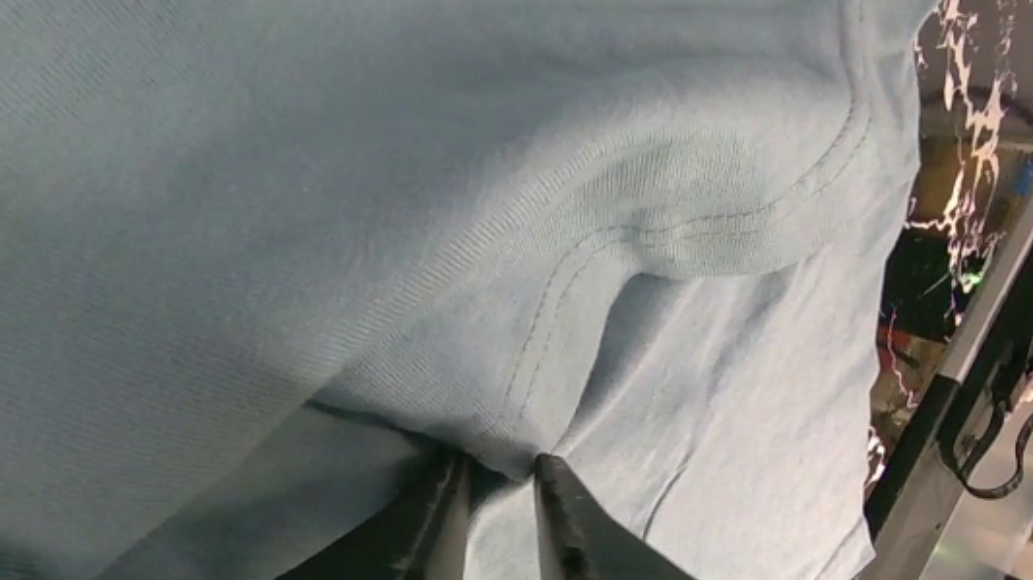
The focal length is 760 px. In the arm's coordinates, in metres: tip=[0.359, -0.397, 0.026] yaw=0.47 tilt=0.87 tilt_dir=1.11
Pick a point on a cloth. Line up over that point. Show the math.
Cloth: pixel (285, 194)
Going straight down, the gripper lands at: (497, 469)
Error right in the picture ≈ -0.046 m
Error up in the picture ≈ 0.059 m
Picture right, in the arm's axes = (cos(yaw), sin(yaw)) = (cos(0.47), sin(0.47)) = (0.892, 0.453)
Picture up, in the arm's axes = (-sin(yaw), cos(yaw)) = (-0.453, 0.892)
Move = error right · picture right + error up · picture up = -0.046 · (0.892, 0.453) + 0.059 · (-0.453, 0.892) = (-0.068, 0.032) m
New position = tip + move = (0.359, -0.397) + (-0.068, 0.032) = (0.291, -0.365) m
Length of the move = √((-0.068)² + 0.032²) = 0.075 m
Lined up before moving (within 0.02 m)? 0.075 ≥ 0.02, so no
